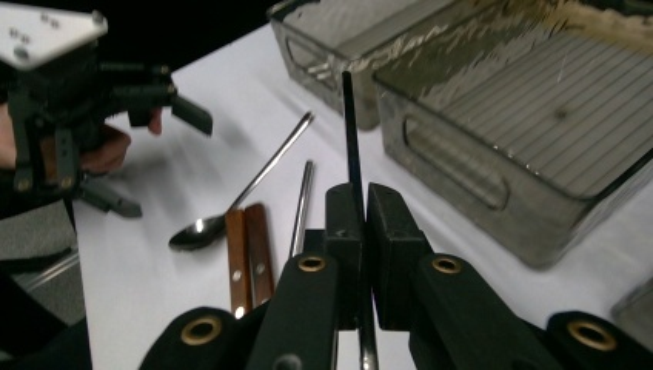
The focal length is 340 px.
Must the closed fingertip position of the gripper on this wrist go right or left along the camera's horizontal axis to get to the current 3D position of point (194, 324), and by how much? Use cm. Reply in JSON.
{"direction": "left", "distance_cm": 3.1}

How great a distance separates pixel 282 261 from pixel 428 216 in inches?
4.39

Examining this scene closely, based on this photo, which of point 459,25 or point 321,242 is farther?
point 459,25

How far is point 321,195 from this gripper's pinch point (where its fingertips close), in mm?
166

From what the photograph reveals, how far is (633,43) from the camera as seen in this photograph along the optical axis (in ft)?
0.990

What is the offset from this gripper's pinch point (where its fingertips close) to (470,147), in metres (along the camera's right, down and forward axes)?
(0.070, -0.027, 0.071)

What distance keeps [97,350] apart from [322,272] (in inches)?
10.11

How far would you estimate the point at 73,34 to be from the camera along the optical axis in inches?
8.73

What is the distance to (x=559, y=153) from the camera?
0.248m

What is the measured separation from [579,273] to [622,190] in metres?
0.060

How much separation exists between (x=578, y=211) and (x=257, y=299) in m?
0.186

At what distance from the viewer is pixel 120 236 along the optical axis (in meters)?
0.301

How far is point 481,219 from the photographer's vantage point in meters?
0.217

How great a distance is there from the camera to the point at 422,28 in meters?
0.268

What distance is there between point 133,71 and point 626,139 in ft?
1.266

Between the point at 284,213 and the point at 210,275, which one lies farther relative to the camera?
the point at 284,213

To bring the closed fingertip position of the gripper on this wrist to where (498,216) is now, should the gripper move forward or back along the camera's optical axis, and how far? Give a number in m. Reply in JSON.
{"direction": "forward", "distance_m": 0.087}

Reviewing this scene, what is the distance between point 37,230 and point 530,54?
1643mm

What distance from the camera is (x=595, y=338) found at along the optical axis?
5.3 cm

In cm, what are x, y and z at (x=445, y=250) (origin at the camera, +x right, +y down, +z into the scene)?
(8.0, 4.4, 22.3)

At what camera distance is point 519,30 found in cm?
30.7

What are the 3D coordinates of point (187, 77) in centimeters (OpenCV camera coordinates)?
(-19.1, -14.7, 45.8)

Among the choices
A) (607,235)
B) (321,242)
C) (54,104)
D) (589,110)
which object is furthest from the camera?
(589,110)

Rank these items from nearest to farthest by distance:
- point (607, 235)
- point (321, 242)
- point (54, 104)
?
1. point (321, 242)
2. point (607, 235)
3. point (54, 104)

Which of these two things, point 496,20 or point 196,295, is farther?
point 496,20

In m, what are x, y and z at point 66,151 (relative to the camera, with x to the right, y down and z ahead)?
(-0.184, -0.024, 0.235)

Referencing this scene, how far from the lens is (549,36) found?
13.20 inches
